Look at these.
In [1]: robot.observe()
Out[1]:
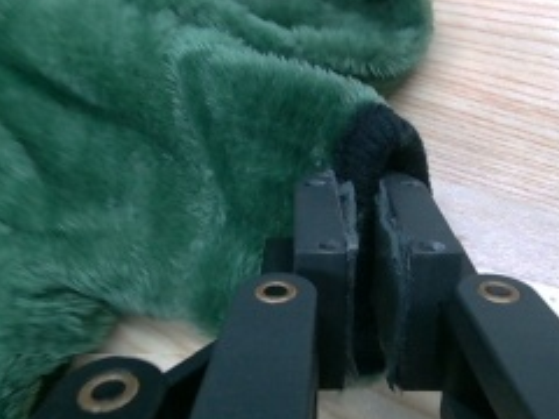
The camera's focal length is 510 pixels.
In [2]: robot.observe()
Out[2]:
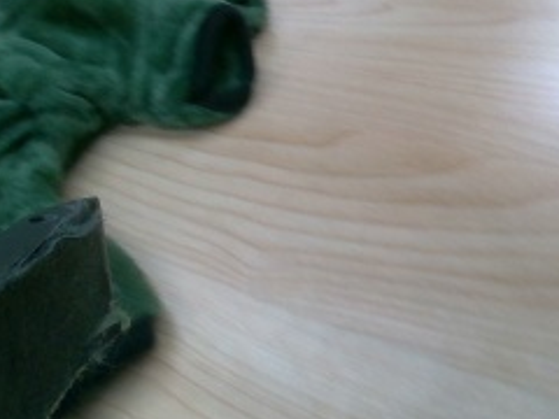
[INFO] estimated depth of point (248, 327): 17.2cm.
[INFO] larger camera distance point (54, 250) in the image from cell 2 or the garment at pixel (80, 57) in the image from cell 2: The garment at pixel (80, 57) in the image from cell 2.
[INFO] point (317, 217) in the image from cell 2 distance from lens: 19.3cm.
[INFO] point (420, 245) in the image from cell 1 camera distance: 7.2cm.
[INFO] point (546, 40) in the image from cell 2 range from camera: 22.8cm.
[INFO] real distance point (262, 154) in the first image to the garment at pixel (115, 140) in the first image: 3.8cm.
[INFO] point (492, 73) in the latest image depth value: 22.2cm.
